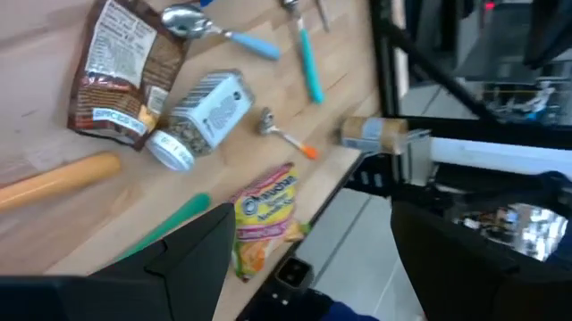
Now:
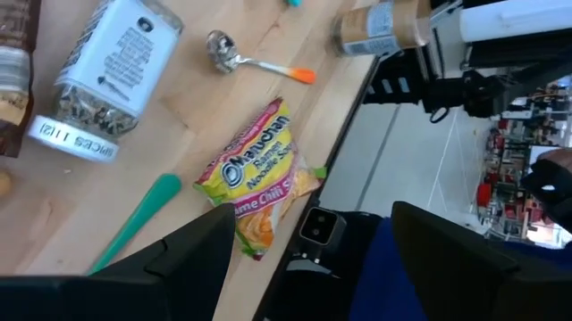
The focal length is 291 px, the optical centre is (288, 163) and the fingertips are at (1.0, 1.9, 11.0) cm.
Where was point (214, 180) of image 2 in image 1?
[237, 207]
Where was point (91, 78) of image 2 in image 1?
[200, 118]
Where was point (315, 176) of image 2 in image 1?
[301, 230]
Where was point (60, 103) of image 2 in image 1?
[176, 127]
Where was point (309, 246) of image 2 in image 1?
[281, 288]
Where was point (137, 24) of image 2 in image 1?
[233, 94]
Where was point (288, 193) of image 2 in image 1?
[282, 234]
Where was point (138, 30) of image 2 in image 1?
[232, 98]
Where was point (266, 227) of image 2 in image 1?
[261, 255]
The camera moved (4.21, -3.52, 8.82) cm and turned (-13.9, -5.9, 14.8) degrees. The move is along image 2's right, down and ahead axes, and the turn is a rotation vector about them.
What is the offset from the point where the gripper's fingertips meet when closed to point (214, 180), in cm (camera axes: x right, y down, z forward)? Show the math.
Match in image 1: (237, 207)
Lens distortion: small
Corrected for the turn = (237, 207) rotated by (13.9, 5.9, -14.8) degrees = (271, 144)
Parallax in x = 271 - 214 = 57 px
Pixels from centre = 271 - 288 = -17 px
Depth = (focal length · move right - pixels from centre · move ahead) / parallax = (291 · 4.21 - (-17) · 8.82) / 57 = (1225.11 - (-149.94)) / 57 = 1375.05 / 57 = 24.1 cm
Right of the camera = (x - centre x) · depth / focal length = (214 - 288) · 24.1 / 291 = -6.1 cm
Down from the camera = (y - centre y) · depth / focal length = (180 - 163) · 24.1 / 291 = 1.4 cm
Offset = (right, down, depth) - fingertips = (-6.1, 1.4, 24.1) - (1.0, 1.9, 11.0) = (-7.1, -0.5, 13.1) cm
Between the fingers? no
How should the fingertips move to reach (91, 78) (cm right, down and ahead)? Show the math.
Match in image 1: (200, 118)
Lens distortion: small
Corrected for the turn = (200, 118) rotated by (13.9, 5.9, -14.8) degrees = (209, 66)
Parallax in x = 209 - 91 = 118 px
Pixels from centre = 209 - 288 = -79 px
Depth = (focal length · move right - pixels from centre · move ahead) / parallax = (291 · 4.21 - (-79) · 8.82) / 118 = (1225.11 - (-696.78)) / 118 = 1921.89 / 118 = 16.3 cm
Right of the camera ≈ -11.2 cm
Down from the camera ≈ -4.9 cm
Offset = (right, down, depth) - fingertips = (-11.2, -4.9, 16.3) - (1.0, 1.9, 11.0) = (-12.2, -6.8, 5.3) cm
Between the fingers? no
